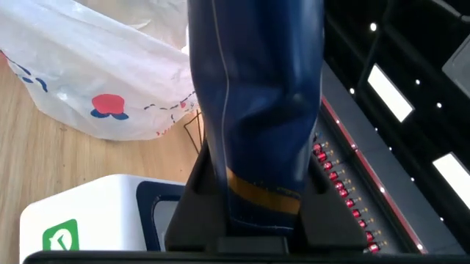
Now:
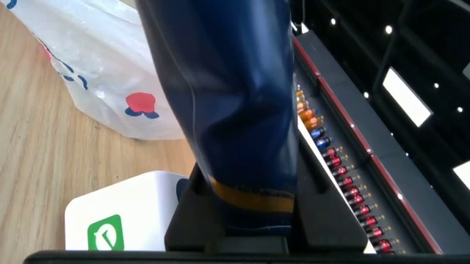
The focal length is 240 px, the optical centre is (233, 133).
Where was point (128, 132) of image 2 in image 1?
[97, 133]
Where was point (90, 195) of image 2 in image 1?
[47, 200]
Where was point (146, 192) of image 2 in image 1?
[104, 196]
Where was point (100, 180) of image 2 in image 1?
[65, 183]
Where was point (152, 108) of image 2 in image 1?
[121, 109]
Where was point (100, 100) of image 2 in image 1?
[63, 102]
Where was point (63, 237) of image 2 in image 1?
[18, 243]
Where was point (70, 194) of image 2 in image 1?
[29, 199]
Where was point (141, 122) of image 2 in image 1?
[109, 123]
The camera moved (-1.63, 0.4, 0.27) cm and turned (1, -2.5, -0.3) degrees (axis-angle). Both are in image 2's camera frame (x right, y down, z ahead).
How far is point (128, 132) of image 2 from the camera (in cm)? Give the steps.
In image 1: (97, 133)
Lens distortion: small
Without the rotation = (97, 133) rotated by (-1, 2.5, 0.3) degrees = (110, 136)
Disparity in x = 110 - 128 = -18 px
Pixels from centre = 110 - 233 = -123 px
Depth = (focal length * move right - pixels from centre * move ahead) / disparity = (240 * (-1.63) - (-123) * 0.27) / (-18) = (-391.2 - (-33.21)) / (-18) = -357.99 / (-18) = 19.9 cm
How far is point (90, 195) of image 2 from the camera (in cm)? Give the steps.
In image 1: (47, 200)
Lens distortion: small
Without the rotation = (47, 200) rotated by (-1, 2.5, 0.3) degrees = (62, 201)
Disparity in x = 62 - 90 = -28 px
Pixels from centre = 62 - 233 = -171 px
Depth = (focal length * move right - pixels from centre * move ahead) / disparity = (240 * (-1.63) - (-171) * 0.27) / (-28) = (-391.2 - (-46.17)) / (-28) = -345.03 / (-28) = 12.3 cm
